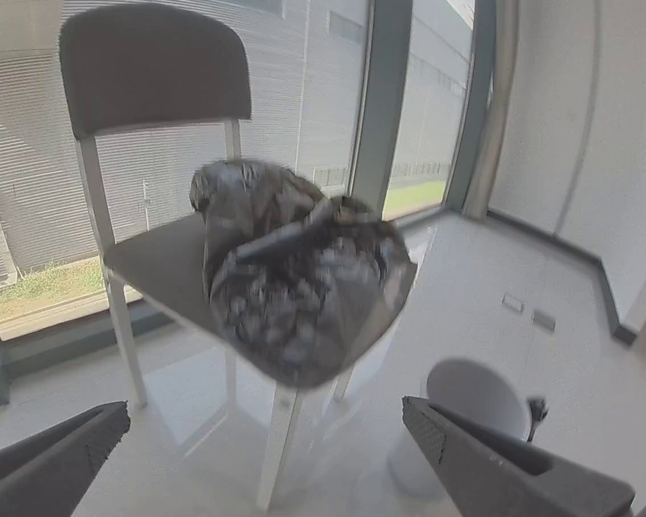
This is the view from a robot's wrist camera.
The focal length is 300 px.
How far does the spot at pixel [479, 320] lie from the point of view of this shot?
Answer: About 1145 millimeters from the camera.
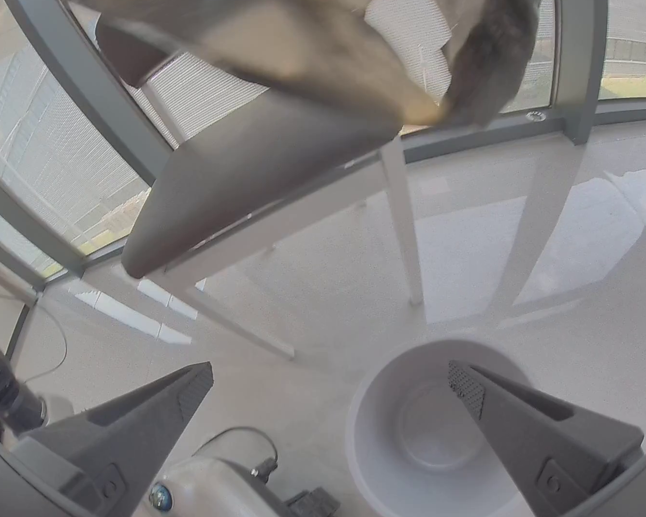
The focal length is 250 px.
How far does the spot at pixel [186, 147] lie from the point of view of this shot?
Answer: About 420 millimeters from the camera.
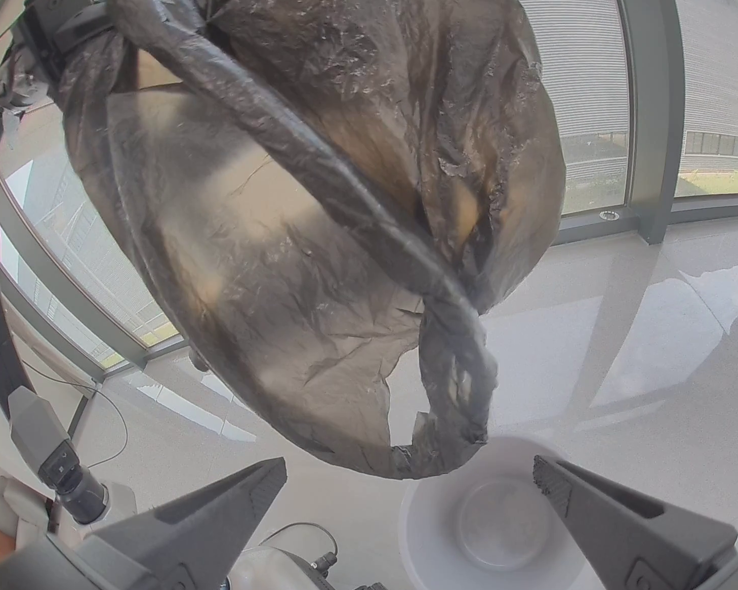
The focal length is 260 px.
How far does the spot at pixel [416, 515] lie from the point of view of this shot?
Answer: About 238 millimeters from the camera.
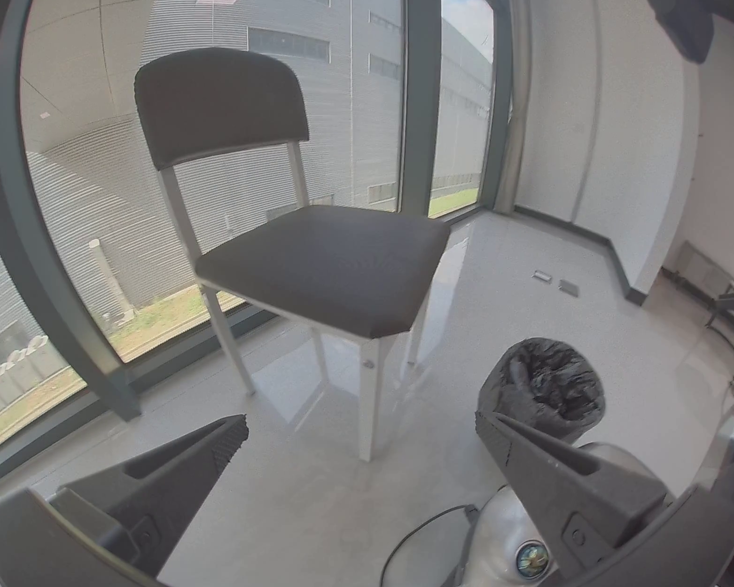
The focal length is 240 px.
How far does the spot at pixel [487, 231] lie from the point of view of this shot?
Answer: About 1764 millimeters from the camera.
